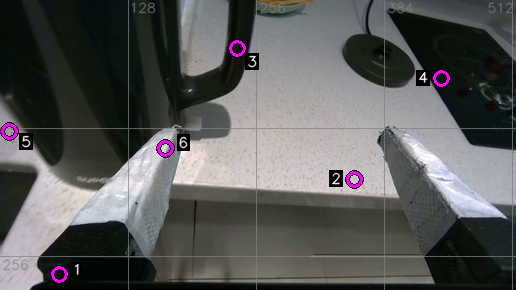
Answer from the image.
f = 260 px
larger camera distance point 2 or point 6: Point 2
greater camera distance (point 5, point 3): Point 5
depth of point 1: 6 centimeters
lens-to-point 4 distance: 52 centimeters
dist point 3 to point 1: 19 centimeters
